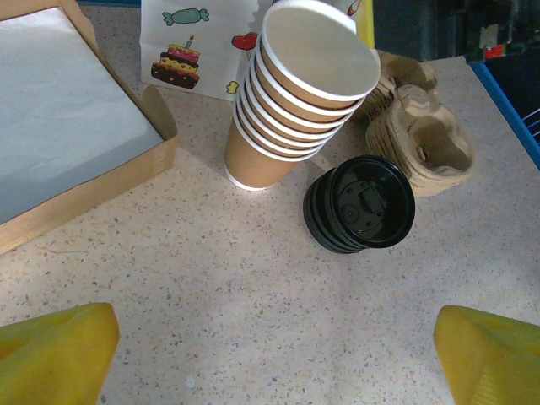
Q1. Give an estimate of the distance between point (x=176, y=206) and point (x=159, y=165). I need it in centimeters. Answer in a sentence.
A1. The direct distance between point (x=176, y=206) and point (x=159, y=165) works out to 4.2 centimeters.

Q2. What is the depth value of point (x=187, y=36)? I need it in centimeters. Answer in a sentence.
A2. Point (x=187, y=36) appears at a camera distance of 30.9 centimeters.

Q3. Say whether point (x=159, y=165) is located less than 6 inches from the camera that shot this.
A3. No

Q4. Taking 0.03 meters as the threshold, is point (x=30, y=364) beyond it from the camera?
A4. Yes

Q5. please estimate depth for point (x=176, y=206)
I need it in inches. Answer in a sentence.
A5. Along the camera's viewing axis, point (x=176, y=206) is 12.6 inches out.

